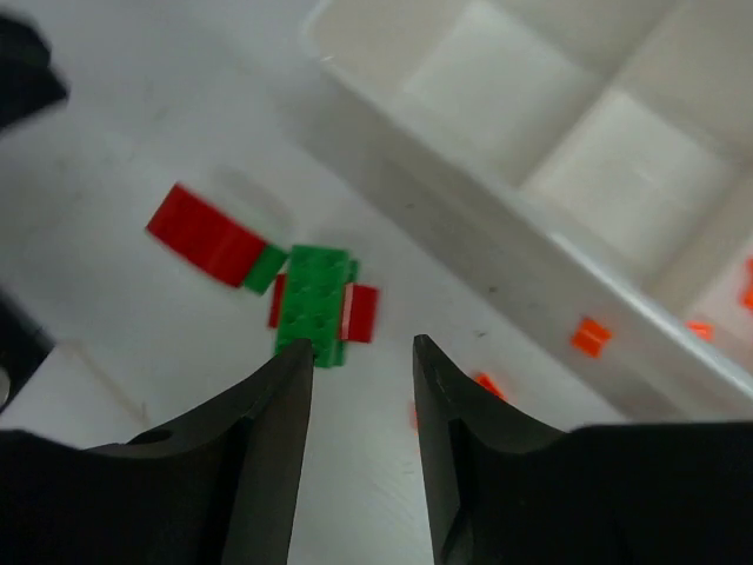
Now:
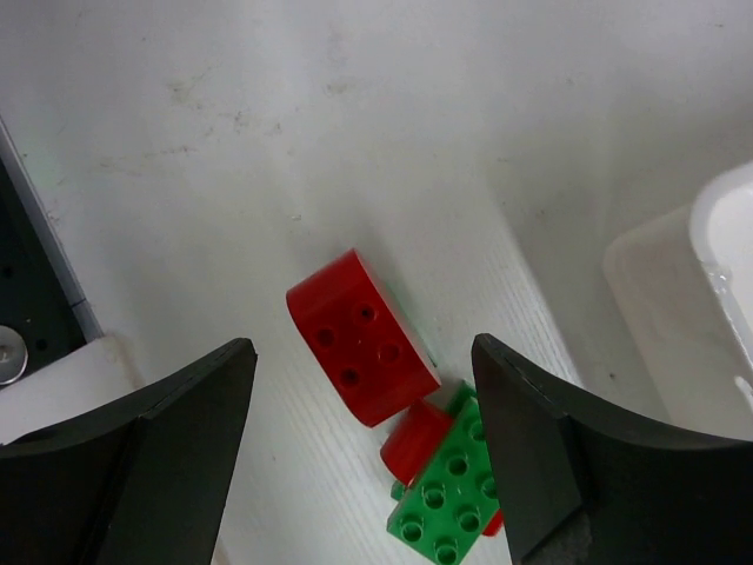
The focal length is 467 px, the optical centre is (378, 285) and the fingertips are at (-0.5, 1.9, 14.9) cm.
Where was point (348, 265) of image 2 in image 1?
[175, 191]
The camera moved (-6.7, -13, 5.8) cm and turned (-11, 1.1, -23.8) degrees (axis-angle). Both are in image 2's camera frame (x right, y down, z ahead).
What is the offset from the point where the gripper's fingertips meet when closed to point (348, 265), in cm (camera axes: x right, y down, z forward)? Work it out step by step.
Match in image 1: (175, 191)
Lens distortion: small
Without the rotation = (175, 191) rotated by (11, -1.1, 23.8) degrees = (228, 9)
Disparity in y = 9 - 265 = -256 px
Pixels from centre = 9 - 285 = -276 px
Depth = (focal length * move down - pixels from centre * move ahead) / disparity = (467 * (-13) - (-276) * 5.8) / (-256) = (-6071 - (-1600.8)) / (-256) = -4470.2 / (-256) = 17.5 cm
Right of the camera = (x - centre x) * depth / focal length = (348 - 378) * 17.5 / 467 = -1.1 cm
Down from the camera = (y - centre y) * depth / focal length = (265 - 285) * 17.5 / 467 = -0.7 cm
Offset = (right, down, depth) - fingertips = (-1.1, -0.7, 17.5) - (-0.5, 1.9, 14.9) = (-0.6, -2.6, 2.6) cm
Between the fingers? no
